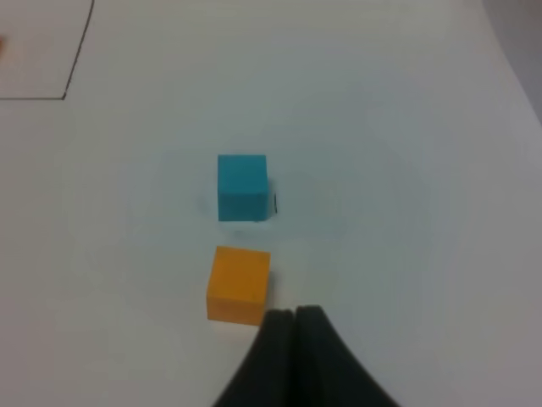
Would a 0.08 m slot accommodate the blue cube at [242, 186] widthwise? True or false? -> True.
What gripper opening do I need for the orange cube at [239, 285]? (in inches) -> 1.6 in.
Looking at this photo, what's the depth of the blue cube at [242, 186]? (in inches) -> 16.0 in.
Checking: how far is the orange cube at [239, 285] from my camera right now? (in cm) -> 35.5 cm.
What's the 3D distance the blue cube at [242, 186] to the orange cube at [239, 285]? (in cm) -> 8.9 cm.
